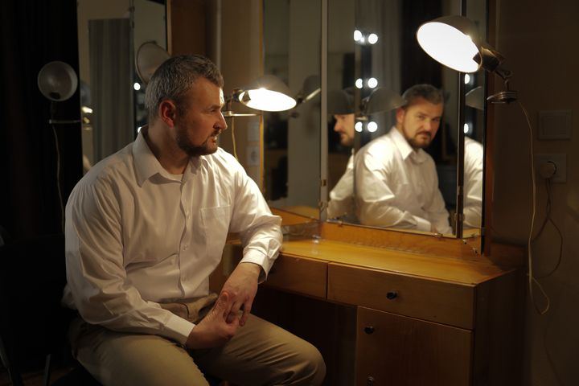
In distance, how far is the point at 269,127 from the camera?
239 centimetres

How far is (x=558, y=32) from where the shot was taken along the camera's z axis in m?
1.58

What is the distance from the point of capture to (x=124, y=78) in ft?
8.45

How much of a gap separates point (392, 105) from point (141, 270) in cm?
115

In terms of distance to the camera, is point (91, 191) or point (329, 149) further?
point (329, 149)

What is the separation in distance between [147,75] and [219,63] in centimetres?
42

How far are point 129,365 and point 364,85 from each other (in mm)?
1404

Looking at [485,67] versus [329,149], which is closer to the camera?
[485,67]

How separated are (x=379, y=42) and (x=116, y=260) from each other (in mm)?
1327

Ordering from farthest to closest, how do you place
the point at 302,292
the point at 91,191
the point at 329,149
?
the point at 329,149, the point at 302,292, the point at 91,191

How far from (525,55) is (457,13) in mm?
285

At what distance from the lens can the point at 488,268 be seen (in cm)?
164

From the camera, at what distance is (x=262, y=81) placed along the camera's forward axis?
195cm

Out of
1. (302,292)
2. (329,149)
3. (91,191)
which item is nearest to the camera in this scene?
(91,191)

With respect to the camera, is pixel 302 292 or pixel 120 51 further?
pixel 120 51

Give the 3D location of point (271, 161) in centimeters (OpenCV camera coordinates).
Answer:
(-9, -15, 240)

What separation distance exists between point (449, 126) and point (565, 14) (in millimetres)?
497

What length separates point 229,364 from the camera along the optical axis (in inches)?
58.9

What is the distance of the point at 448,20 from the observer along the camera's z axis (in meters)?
1.40

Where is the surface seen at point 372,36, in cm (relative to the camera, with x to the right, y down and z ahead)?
(34, -64, 205)

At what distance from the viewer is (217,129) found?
161 cm

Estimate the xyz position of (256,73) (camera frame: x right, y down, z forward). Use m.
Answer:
(-0.17, -0.59, 2.48)

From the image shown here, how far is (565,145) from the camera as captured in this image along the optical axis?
159 centimetres
